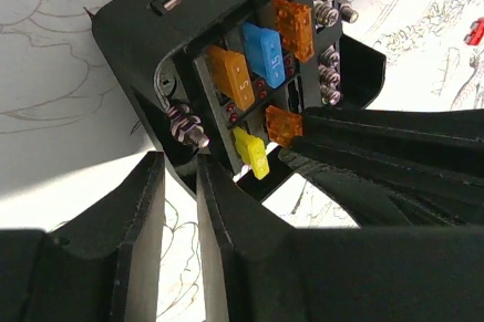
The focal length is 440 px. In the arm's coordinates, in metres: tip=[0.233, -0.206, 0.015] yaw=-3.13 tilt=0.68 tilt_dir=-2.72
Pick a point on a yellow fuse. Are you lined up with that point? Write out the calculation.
Yellow fuse: at (251, 146)
Where the gripper would land if lowered vertically: (166, 161)
Error right in the picture ≈ 0.018 m
Error up in the picture ≈ 0.012 m
Picture right, in the arm's axes = (cos(yaw), sin(yaw)) = (cos(-3.13), sin(-3.13)) = (-1.000, -0.012)
Picture up, in the arm's axes = (-sin(yaw), cos(yaw)) = (0.012, -1.000)
Move = error right × picture right + error up × picture up = 0.018 × (-1.000, -0.012) + 0.012 × (0.012, -1.000) = (-0.018, -0.012) m
New position = tip + move = (0.233, -0.206) + (-0.018, -0.012) = (0.215, -0.218) m
Length of the move = √((-0.018)² + (-0.012)²) = 0.022 m
Lined up (within 0.02 m)? 0.022 ≥ 0.02, so no
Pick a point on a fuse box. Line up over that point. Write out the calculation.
Fuse box: at (226, 43)
Where the gripper would land if lowered vertically: (166, 161)
Error right in the picture ≈ 0.013 m
Error up in the picture ≈ 0.047 m
Picture right, in the arm's axes = (cos(yaw), sin(yaw)) = (cos(-3.13), sin(-3.13)) = (-1.000, -0.012)
Picture up, in the arm's axes = (-sin(yaw), cos(yaw)) = (0.012, -1.000)
Move = error right × picture right + error up × picture up = 0.013 × (-1.000, -0.012) + 0.047 × (0.012, -1.000) = (-0.012, -0.047) m
New position = tip + move = (0.233, -0.206) + (-0.012, -0.047) = (0.221, -0.253) m
Length of the move = √((-0.012)² + (-0.047)²) = 0.049 m
Lined up already (within 0.02 m)? 0.049 ≥ 0.02, so no
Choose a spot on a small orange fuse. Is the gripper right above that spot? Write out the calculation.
Small orange fuse: at (284, 124)
Where the gripper would land if lowered vertically: (166, 161)
Error right in the picture ≈ 0.034 m
Error up in the picture ≈ 0.013 m
Picture right, in the arm's axes = (cos(yaw), sin(yaw)) = (cos(-3.13), sin(-3.13)) = (-1.000, -0.012)
Picture up, in the arm's axes = (-sin(yaw), cos(yaw)) = (0.012, -1.000)
Move = error right × picture right + error up × picture up = 0.034 × (-1.000, -0.012) + 0.013 × (0.012, -1.000) = (-0.034, -0.013) m
New position = tip + move = (0.233, -0.206) + (-0.034, -0.013) = (0.199, -0.219) m
Length of the move = √((-0.034)² + (-0.013)²) = 0.036 m
Lined up (within 0.02 m)? 0.036 ≥ 0.02, so no
